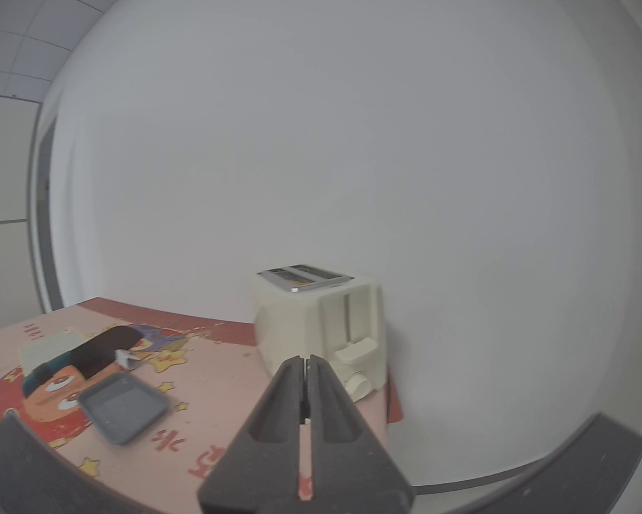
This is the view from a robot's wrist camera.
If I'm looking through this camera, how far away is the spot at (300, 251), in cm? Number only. 46.2
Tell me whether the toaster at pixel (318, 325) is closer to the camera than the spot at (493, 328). Yes
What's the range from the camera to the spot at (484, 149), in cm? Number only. 34.8
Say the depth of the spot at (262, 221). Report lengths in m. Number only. 0.470
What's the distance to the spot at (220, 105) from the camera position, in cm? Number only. 44.4
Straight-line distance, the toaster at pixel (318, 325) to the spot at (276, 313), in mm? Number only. 69
